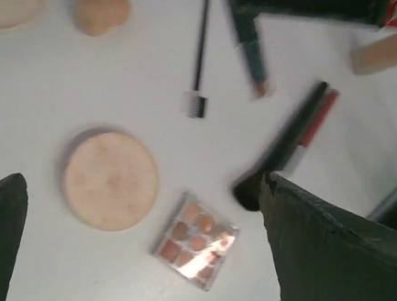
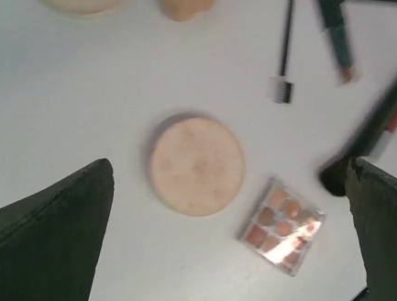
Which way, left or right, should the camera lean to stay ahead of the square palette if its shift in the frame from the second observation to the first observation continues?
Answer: left
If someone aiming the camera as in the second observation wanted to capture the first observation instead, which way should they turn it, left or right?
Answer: right
